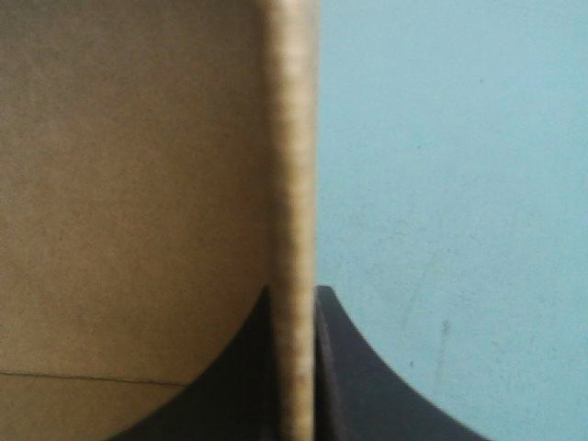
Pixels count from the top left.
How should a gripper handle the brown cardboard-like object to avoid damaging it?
Grip gently to avoid crushing it
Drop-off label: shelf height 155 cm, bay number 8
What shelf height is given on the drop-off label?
The shelf height is 155 cm.
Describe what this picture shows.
A close-up shows a brown cardboard-like object with a blurry pale edge, next to a light blue surface, with dark gripper-like parts at the bottom.
Please report how much more distance separates the camera from the point at (360, 276) than from the point at (76, 114). (Unit: mm) Just the number.
189
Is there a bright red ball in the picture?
No, there isn't
